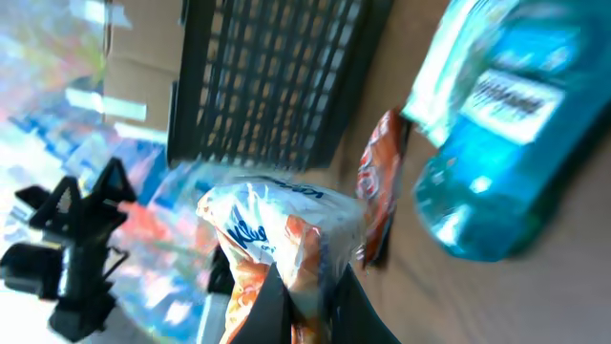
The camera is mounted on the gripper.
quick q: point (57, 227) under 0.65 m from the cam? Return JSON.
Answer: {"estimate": true}
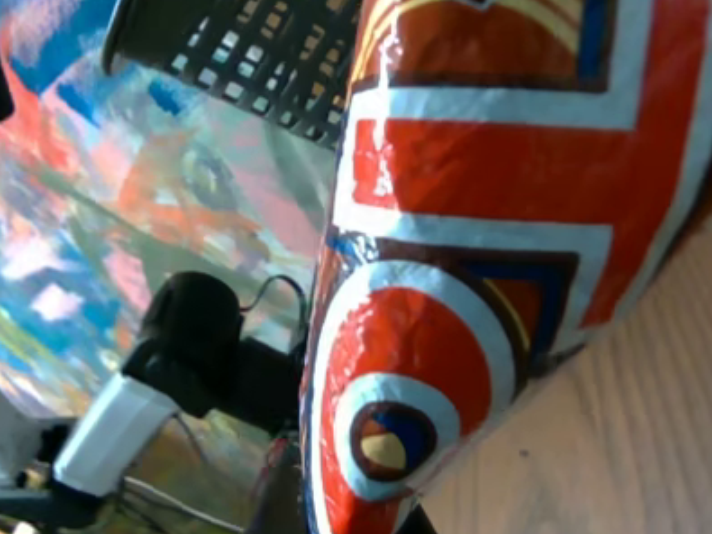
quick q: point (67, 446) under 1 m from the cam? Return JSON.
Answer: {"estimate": true}
